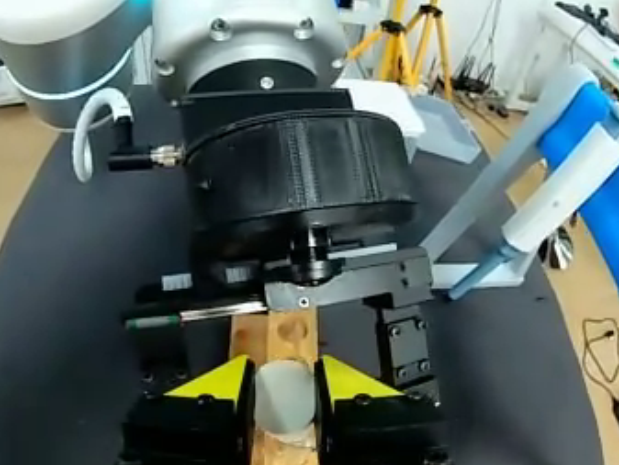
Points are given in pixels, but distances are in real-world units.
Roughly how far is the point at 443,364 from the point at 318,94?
305 mm

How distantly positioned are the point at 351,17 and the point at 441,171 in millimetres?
1408

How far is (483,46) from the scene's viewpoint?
7.276 feet

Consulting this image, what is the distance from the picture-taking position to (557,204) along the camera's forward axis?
205mm

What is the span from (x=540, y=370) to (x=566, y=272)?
1.448 meters

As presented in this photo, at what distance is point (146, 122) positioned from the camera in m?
0.538

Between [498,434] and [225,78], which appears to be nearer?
[225,78]

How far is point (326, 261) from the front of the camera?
11.0 centimetres

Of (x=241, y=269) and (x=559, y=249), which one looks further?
(x=559, y=249)

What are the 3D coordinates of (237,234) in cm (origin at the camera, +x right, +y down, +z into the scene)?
(-1.8, 0.0, 9.5)

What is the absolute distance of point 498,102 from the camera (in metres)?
2.336

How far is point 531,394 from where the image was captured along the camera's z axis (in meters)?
0.332

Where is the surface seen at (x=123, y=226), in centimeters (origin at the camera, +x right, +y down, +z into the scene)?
(-21.4, -0.5, 41.2)

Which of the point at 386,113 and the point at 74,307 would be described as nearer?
the point at 74,307

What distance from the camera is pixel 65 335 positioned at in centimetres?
31.7

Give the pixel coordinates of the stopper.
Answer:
[285, 392]

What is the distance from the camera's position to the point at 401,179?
0.099 meters

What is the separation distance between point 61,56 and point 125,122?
7.5 cm
